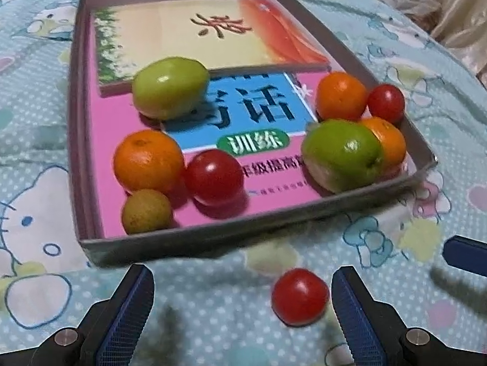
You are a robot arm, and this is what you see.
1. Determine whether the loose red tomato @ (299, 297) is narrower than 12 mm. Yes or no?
no
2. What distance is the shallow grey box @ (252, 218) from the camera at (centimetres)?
approximately 15.1 cm
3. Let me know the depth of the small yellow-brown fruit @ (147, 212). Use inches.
approximately 5.6 in
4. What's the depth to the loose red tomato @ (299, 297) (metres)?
approximately 0.153 m
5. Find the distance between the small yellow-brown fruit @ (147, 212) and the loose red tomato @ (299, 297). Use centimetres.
approximately 8.3 cm
